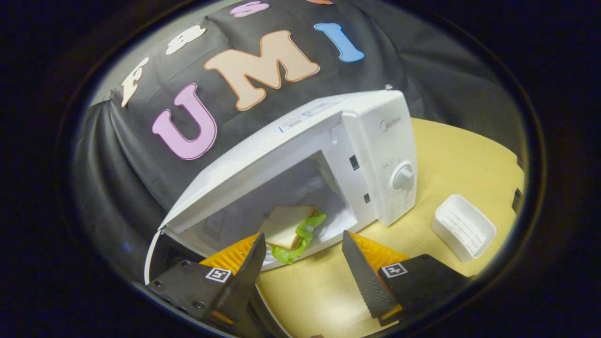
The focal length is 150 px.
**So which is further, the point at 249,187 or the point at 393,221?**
the point at 393,221

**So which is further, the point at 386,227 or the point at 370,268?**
the point at 386,227

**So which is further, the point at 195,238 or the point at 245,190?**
the point at 195,238

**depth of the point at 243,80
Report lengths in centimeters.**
approx. 40.2 centimetres

